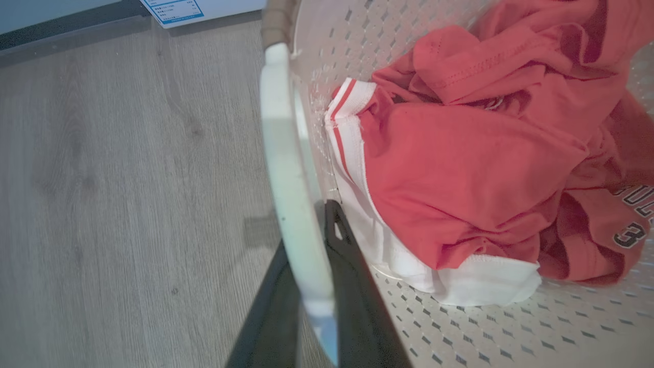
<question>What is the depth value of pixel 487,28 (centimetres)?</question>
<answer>16.4 centimeters.</answer>
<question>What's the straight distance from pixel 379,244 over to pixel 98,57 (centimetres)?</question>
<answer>57.5 centimeters.</answer>
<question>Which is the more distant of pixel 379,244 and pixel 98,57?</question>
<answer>Pixel 98,57.</answer>
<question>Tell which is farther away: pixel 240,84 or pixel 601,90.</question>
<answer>Pixel 240,84.</answer>
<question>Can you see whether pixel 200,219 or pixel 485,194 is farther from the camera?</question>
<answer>Pixel 200,219.</answer>
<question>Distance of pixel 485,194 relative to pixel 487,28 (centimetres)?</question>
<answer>11.1 centimeters.</answer>
